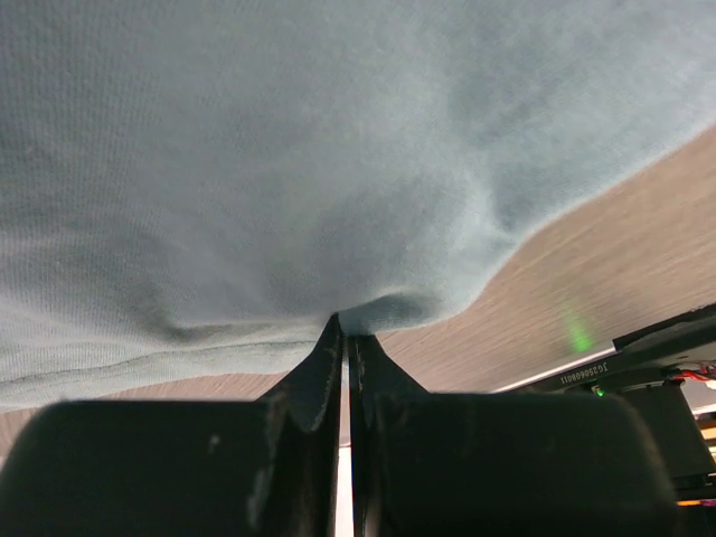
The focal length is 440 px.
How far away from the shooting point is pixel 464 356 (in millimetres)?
218

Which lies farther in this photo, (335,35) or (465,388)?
(465,388)

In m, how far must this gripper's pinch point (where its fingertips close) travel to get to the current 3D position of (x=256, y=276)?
0.046

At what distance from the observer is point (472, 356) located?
0.220 meters

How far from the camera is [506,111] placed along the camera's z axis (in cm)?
7.9

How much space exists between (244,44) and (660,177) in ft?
0.317

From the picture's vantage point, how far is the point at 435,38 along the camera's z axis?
65 mm

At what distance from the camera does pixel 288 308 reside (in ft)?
0.420

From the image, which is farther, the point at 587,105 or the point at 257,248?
the point at 257,248

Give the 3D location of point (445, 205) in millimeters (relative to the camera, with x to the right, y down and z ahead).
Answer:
(19, -15, 98)

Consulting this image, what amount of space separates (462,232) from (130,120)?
7.4 centimetres

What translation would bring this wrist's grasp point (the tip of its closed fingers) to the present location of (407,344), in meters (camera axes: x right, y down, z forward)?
(0.024, 0.013, 0.040)

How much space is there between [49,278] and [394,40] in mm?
88

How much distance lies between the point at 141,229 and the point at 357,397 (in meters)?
0.057

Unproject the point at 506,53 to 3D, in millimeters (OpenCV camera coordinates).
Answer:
(23, -34, 68)

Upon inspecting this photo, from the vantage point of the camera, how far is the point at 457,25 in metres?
0.063

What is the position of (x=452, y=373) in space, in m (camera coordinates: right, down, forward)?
(0.052, 0.057, 0.245)

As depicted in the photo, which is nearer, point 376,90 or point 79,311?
point 376,90

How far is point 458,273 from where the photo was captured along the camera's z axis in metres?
0.122

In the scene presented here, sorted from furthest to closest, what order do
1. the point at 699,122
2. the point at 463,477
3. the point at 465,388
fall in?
the point at 465,388, the point at 699,122, the point at 463,477

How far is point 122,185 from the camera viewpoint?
0.264 feet

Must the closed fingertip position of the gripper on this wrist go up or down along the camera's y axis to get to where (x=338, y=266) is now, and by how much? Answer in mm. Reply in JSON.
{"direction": "up", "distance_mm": 19}

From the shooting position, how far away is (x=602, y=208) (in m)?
0.111

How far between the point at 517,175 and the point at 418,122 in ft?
0.091

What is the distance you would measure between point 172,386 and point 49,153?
0.145 meters

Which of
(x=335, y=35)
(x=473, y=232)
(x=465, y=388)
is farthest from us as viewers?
(x=465, y=388)

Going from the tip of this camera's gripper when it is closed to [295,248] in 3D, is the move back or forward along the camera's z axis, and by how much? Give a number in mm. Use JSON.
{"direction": "back", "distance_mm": 43}
